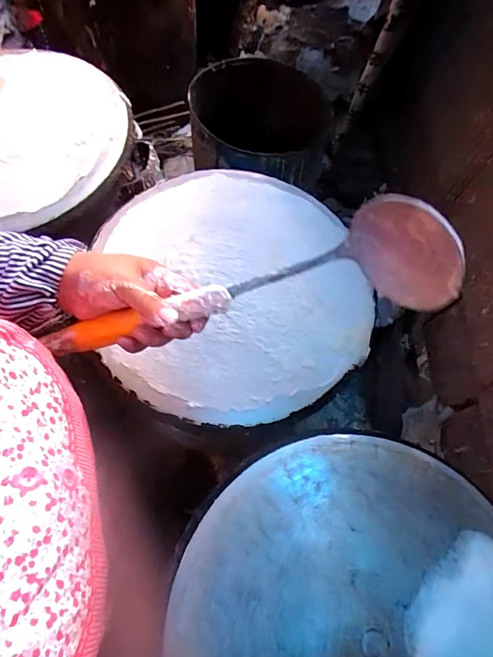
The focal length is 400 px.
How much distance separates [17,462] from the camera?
229 millimetres

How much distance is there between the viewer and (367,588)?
0.39m

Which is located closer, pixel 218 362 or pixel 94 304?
pixel 94 304

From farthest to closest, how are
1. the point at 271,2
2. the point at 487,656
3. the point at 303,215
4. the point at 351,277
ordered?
1. the point at 271,2
2. the point at 303,215
3. the point at 351,277
4. the point at 487,656

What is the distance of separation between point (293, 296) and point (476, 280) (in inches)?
16.95

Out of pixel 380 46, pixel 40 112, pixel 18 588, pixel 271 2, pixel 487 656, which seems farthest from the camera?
pixel 271 2

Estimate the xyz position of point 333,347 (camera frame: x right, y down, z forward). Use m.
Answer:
(0.107, 0.023, 0.497)

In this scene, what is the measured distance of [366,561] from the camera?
1.296 ft

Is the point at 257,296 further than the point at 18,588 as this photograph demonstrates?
Yes

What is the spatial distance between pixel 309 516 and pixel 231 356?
0.19 meters

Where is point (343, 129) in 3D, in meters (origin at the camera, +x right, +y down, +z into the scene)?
(0.259, -0.532, 1.079)

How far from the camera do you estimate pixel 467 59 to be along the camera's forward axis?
2.618 feet

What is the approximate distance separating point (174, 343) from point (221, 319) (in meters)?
0.06

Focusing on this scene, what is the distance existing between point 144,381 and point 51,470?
0.756 feet

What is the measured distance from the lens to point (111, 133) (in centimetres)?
60.5

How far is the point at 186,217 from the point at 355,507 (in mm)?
421

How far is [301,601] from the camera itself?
38.2 cm

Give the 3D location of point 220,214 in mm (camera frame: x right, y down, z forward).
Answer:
(-37, -160, 568)

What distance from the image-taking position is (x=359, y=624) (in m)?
0.37

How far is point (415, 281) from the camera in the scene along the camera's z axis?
33.1 cm

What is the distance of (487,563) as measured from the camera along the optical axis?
408 mm

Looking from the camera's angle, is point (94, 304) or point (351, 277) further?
point (351, 277)

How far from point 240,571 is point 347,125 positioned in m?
1.05
